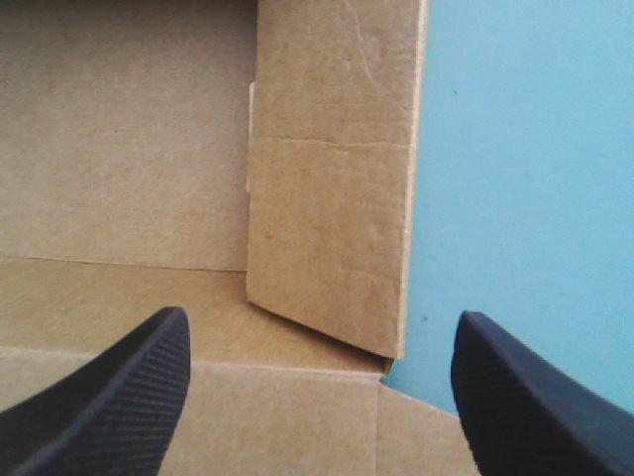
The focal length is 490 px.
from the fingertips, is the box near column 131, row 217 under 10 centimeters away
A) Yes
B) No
B)
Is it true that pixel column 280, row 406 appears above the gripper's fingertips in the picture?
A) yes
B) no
B)
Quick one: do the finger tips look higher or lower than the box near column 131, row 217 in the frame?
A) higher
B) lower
B)
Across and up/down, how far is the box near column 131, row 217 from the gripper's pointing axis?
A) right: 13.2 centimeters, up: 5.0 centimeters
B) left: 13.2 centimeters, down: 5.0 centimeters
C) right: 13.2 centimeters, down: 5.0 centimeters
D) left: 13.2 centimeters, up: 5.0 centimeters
B)
